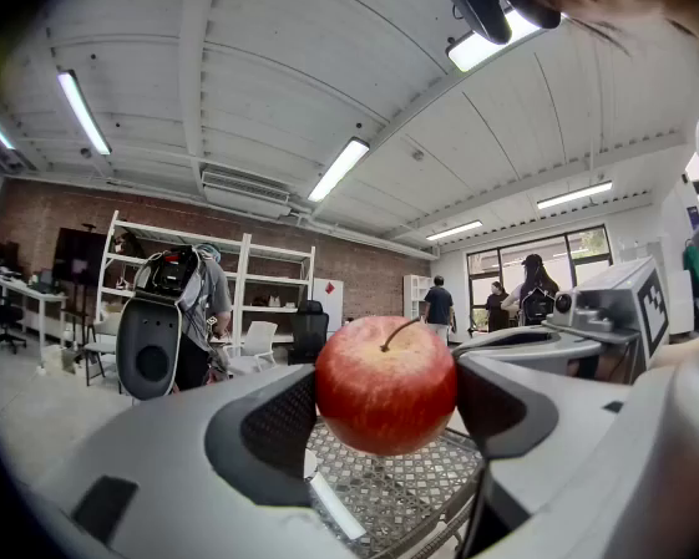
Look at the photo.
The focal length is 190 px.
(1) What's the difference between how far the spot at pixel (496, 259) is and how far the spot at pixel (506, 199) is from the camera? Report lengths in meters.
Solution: 1.66 metres
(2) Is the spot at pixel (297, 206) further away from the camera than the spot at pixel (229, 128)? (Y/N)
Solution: Y
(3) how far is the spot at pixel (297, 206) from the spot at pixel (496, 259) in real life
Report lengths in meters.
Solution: 4.43 metres
